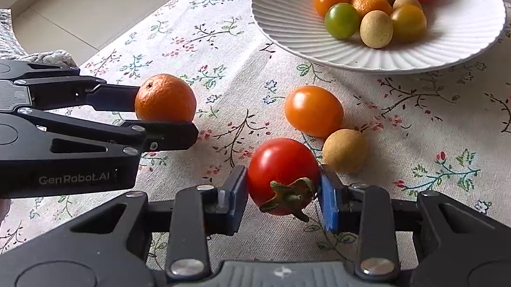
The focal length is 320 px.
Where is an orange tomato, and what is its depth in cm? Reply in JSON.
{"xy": [313, 111], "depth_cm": 18.5}
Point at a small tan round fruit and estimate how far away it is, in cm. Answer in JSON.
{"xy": [345, 151], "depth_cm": 16.4}
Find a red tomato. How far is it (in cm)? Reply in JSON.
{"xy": [283, 175], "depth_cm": 12.4}
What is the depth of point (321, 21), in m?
0.261
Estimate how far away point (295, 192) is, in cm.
12.2
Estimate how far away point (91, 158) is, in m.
0.112
